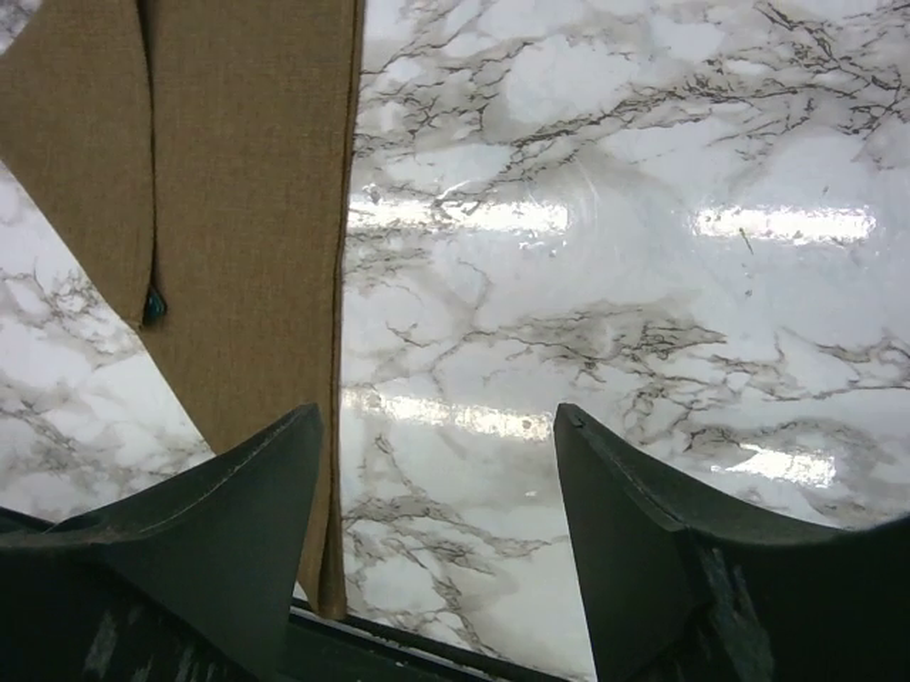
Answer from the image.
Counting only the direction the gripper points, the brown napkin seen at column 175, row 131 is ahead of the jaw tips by 27.3 cm.
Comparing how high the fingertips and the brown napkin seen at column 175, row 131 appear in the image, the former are lower.
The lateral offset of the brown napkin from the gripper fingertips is 18.5 cm left.
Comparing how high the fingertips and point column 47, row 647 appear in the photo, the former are higher.
